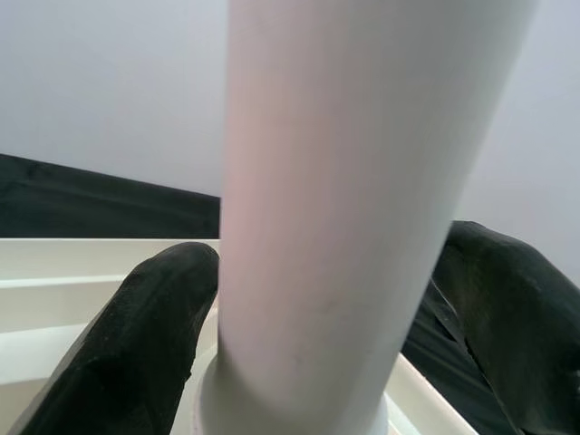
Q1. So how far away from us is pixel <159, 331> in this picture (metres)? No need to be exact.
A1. 0.06

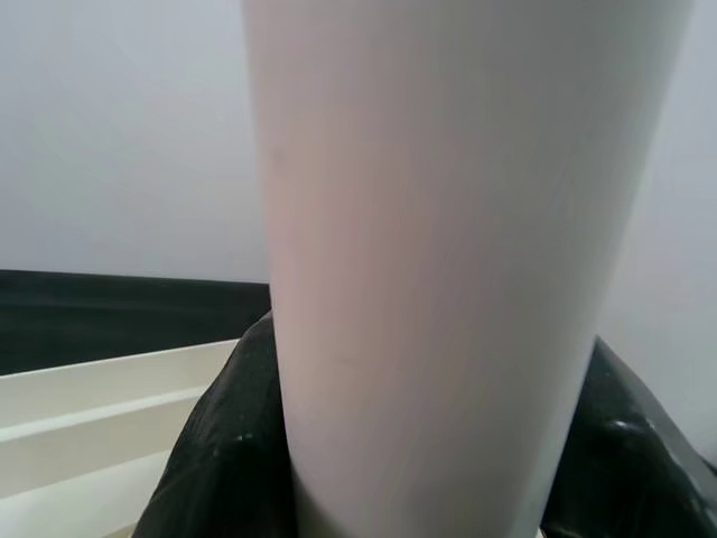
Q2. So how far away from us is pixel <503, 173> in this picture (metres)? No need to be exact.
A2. 0.05

